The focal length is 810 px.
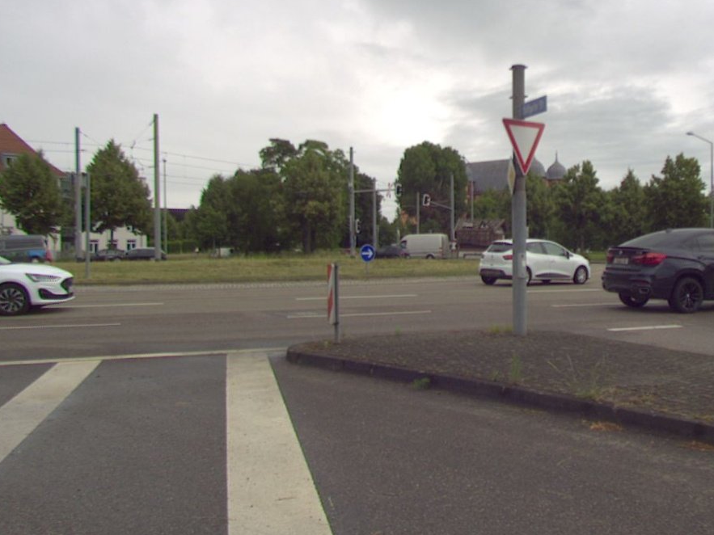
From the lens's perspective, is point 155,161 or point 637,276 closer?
point 637,276

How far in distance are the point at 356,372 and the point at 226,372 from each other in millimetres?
1518

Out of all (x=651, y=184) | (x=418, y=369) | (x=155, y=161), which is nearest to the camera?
(x=418, y=369)

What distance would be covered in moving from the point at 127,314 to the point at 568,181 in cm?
6356

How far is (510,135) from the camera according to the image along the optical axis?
10781 millimetres

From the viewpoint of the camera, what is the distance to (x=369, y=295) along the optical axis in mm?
21630

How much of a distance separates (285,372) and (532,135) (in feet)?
15.4

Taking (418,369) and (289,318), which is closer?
(418,369)

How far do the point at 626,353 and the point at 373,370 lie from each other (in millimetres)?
2787

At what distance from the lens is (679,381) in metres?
6.79

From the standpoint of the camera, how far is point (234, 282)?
2567 centimetres

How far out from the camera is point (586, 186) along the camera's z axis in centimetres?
7343

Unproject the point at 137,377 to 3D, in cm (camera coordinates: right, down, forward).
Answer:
(-236, 116, 922)

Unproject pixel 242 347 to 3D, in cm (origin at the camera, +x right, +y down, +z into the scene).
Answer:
(-154, 108, 1144)

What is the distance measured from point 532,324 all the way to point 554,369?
6453mm

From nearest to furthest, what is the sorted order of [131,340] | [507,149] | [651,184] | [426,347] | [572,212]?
1. [426,347]
2. [507,149]
3. [131,340]
4. [651,184]
5. [572,212]

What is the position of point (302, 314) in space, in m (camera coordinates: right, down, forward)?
(-1.05, 0.91, 16.24)

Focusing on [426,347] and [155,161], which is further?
[155,161]

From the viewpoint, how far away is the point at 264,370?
30.7ft

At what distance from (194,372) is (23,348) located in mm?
4029

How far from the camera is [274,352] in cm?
1091

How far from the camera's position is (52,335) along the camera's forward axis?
1348 centimetres

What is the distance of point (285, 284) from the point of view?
26.1m
